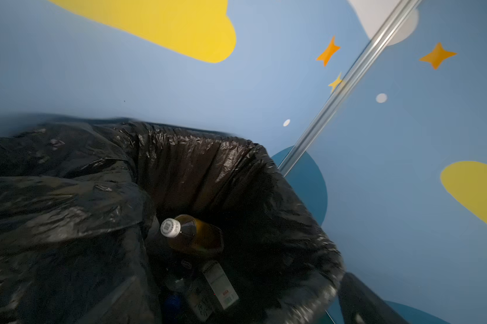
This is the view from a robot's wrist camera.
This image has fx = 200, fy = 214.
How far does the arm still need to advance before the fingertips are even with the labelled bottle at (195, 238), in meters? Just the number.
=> 0.240
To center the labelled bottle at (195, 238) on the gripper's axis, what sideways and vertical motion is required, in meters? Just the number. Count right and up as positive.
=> (-0.088, -0.220)
